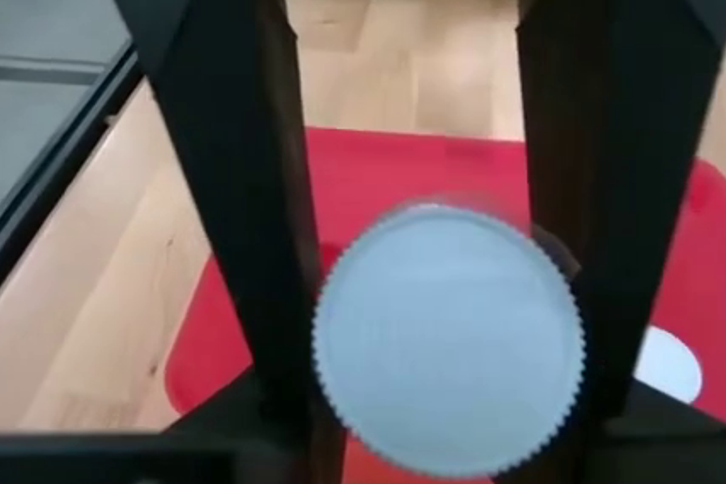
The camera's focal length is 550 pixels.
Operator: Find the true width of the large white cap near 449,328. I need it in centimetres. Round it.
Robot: 3 cm.
